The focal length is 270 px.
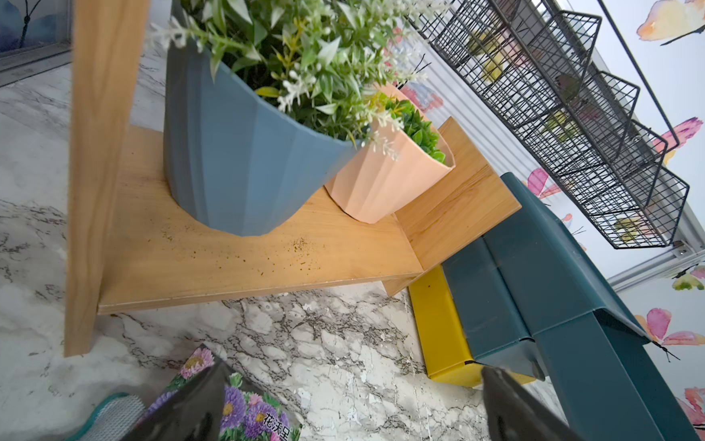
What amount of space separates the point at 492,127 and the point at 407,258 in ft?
1.040

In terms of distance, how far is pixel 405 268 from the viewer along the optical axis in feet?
1.180

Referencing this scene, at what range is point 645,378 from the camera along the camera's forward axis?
1.076ft

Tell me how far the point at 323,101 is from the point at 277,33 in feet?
0.120

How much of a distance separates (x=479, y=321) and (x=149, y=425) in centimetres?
35.0

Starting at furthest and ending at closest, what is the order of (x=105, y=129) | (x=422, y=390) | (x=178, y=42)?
(x=422, y=390), (x=178, y=42), (x=105, y=129)

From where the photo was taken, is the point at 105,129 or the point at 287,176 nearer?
the point at 105,129

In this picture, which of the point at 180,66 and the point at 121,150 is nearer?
the point at 121,150

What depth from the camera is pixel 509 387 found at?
0.078 meters

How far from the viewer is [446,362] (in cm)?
35.4

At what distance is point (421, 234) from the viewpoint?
39.3 centimetres

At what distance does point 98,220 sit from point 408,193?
26.5 centimetres

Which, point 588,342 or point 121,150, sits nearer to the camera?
point 121,150

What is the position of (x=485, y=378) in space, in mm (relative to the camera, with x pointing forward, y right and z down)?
(89, 44, 49)

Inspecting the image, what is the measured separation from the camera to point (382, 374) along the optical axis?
0.332m

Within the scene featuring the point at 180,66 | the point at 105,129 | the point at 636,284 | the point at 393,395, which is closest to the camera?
the point at 105,129

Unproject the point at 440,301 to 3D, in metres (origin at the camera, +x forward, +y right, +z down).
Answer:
(0.393, 0.129, 0.111)

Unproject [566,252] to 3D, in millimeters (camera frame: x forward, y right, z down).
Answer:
(296, 235, 33)

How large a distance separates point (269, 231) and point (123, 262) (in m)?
0.102

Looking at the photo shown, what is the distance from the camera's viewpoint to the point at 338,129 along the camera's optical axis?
170 millimetres

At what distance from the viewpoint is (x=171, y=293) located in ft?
0.563

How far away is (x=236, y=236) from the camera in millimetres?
226

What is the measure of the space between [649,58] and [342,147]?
0.570 meters
